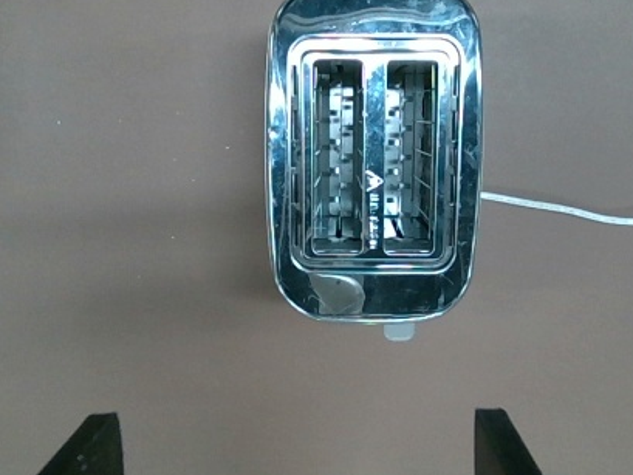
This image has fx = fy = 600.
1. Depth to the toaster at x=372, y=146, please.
42.8cm
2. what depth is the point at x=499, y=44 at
57.4cm
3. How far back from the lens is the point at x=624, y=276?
61.4cm
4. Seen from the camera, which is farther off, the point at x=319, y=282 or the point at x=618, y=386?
the point at x=618, y=386
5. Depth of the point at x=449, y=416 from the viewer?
65.4cm
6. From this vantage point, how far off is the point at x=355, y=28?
40.4cm
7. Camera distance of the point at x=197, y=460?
67.8cm
